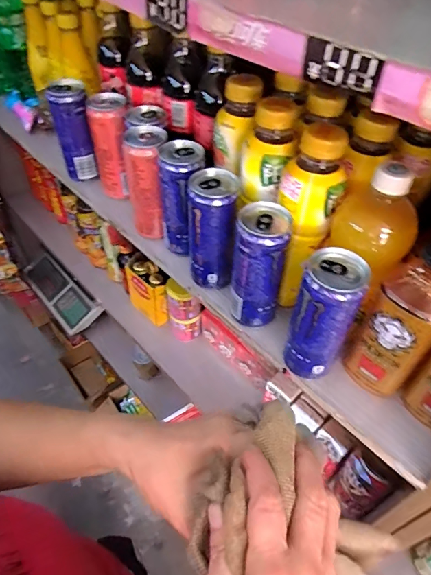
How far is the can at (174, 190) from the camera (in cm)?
52.7
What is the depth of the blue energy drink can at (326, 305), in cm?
40.7
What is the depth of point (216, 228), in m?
0.463
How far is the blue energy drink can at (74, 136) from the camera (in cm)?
63.3
